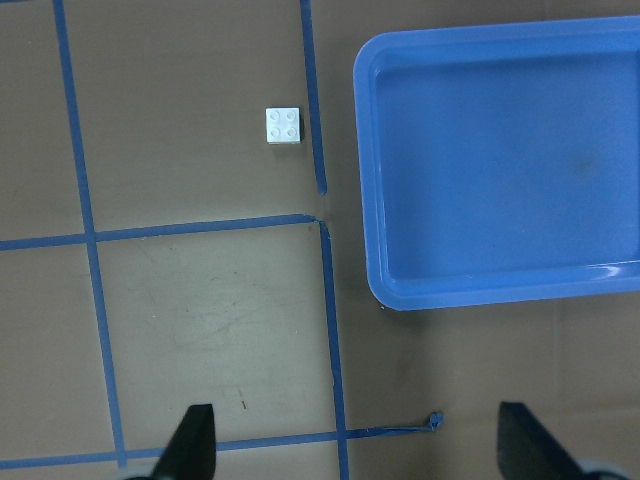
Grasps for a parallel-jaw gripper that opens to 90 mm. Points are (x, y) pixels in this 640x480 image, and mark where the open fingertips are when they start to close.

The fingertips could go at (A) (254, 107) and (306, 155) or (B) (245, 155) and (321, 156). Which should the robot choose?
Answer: A

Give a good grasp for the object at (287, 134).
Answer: [[257, 128], [309, 126]]

